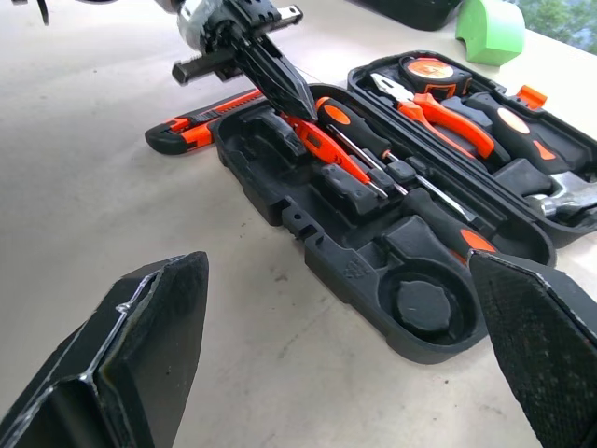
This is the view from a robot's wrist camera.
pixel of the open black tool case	(373, 253)
